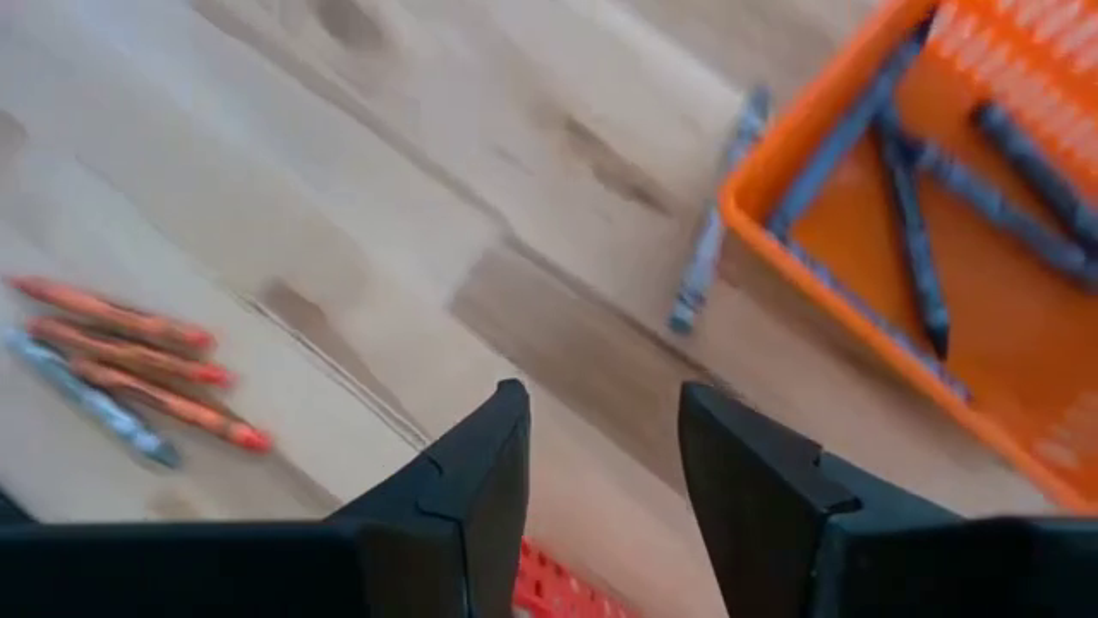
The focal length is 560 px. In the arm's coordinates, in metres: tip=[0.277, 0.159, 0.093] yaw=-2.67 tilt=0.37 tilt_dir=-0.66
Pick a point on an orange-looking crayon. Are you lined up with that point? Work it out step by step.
Orange-looking crayon: pixel (124, 385)
Where the gripper would land: (633, 351)
Offset right in the image ≈ -0.205 m
Offset up in the image ≈ -0.016 m
Image right, in the arm's axes = (cos(yaw), sin(yaw)) = (cos(-2.67), sin(-2.67)) = (-0.891, -0.454)
Image up, in the arm's axes = (-sin(yaw), cos(yaw)) = (0.454, -0.891)
Move = offset right × image right + offset up × image up = -0.205 × (-0.891, -0.454) + (-0.016) × (0.454, -0.891) = (0.175, 0.107) m
New position = tip + move = (0.277, 0.159) + (0.175, 0.107) = (0.452, 0.266) m
Distance to move = √(0.175² + 0.107²) = 0.205 m
Lined up (within 0.02 m)? 0.205 ≥ 0.02, so no
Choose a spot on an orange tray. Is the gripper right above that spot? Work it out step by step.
Orange tray: pixel (1013, 52)
Where the gripper would land: (633, 351)
Offset right in the image ≈ 0.117 m
Offset up in the image ≈ 0.097 m
Image right, in the arm's axes = (cos(yaw), sin(yaw)) = (cos(-2.67), sin(-2.67)) = (-0.891, -0.454)
Image up, in the arm's axes = (-sin(yaw), cos(yaw)) = (0.454, -0.891)
Move = offset right × image right + offset up × image up = 0.117 × (-0.891, -0.454) + 0.097 × (0.454, -0.891) = (-0.060, -0.140) m
New position = tip + move = (0.277, 0.159) + (-0.060, -0.140) = (0.217, 0.019) m
Distance to move = √((-0.060)² + (-0.140)²) = 0.152 m
Lined up (within 0.02 m)? 0.152 ≥ 0.02, so no
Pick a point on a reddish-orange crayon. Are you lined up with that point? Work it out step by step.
Reddish-orange crayon: pixel (168, 333)
Where the gripper would land: (633, 351)
Offset right in the image ≈ -0.186 m
Offset up in the image ≈ 0.005 m
Image right, in the arm's axes = (cos(yaw), sin(yaw)) = (cos(-2.67), sin(-2.67)) = (-0.891, -0.454)
Image up, in the arm's axes = (-sin(yaw), cos(yaw)) = (0.454, -0.891)
Move = offset right × image right + offset up × image up = -0.186 × (-0.891, -0.454) + 0.005 × (0.454, -0.891) = (0.168, 0.080) m
New position = tip + move = (0.277, 0.159) + (0.168, 0.080) = (0.445, 0.239) m
Distance to move = √(0.168² + 0.080²) = 0.186 m
Lined up (within 0.02 m)? 0.186 ≥ 0.02, so no
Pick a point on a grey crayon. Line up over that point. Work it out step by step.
Grey crayon: pixel (43, 359)
Where the gripper would land: (633, 351)
Offset right in the image ≈ -0.241 m
Offset up in the image ≈ -0.006 m
Image right, in the arm's axes = (cos(yaw), sin(yaw)) = (cos(-2.67), sin(-2.67)) = (-0.891, -0.454)
Image up, in the arm's axes = (-sin(yaw), cos(yaw)) = (0.454, -0.891)
Move = offset right × image right + offset up × image up = -0.241 × (-0.891, -0.454) + (-0.006) × (0.454, -0.891) = (0.212, 0.115) m
New position = tip + move = (0.277, 0.159) + (0.212, 0.115) = (0.489, 0.274) m
Distance to move = √(0.212² + 0.115²) = 0.241 m
Lined up before moving (within 0.02 m)? 0.241 ≥ 0.02, so no
